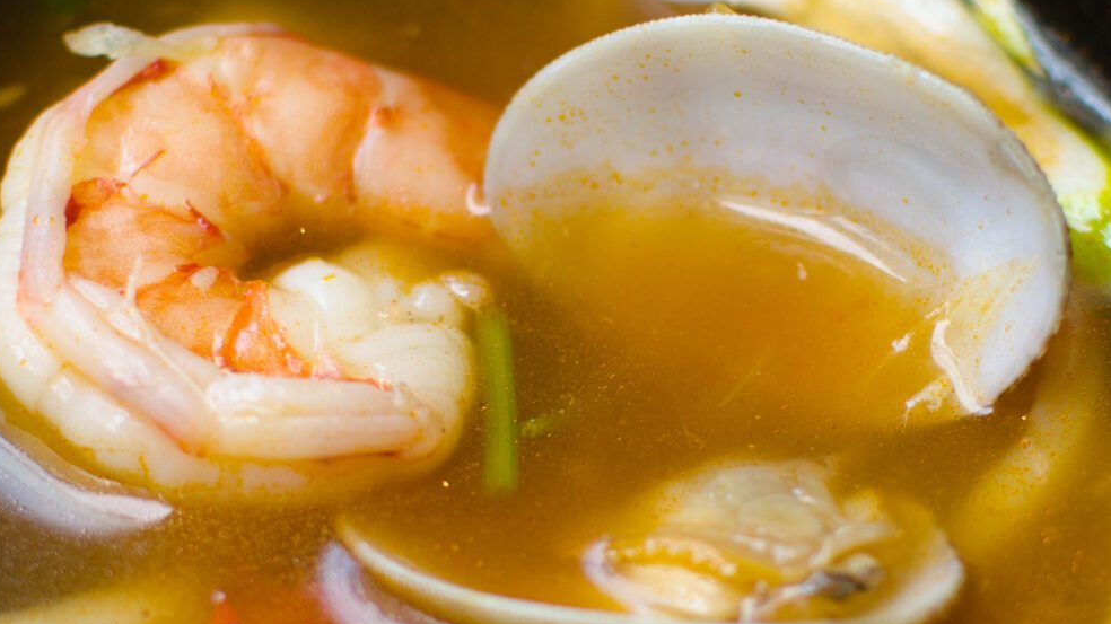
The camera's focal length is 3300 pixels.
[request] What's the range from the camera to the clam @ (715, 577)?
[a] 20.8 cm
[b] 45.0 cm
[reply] a
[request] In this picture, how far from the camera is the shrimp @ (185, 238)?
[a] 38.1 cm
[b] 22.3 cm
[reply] b
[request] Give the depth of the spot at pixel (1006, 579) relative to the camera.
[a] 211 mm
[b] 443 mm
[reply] a
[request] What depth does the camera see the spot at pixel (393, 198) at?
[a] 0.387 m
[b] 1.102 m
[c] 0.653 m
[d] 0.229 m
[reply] d
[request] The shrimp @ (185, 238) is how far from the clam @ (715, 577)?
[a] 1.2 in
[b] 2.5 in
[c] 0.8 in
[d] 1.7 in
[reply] d
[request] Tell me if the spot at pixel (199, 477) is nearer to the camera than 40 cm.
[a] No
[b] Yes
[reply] b
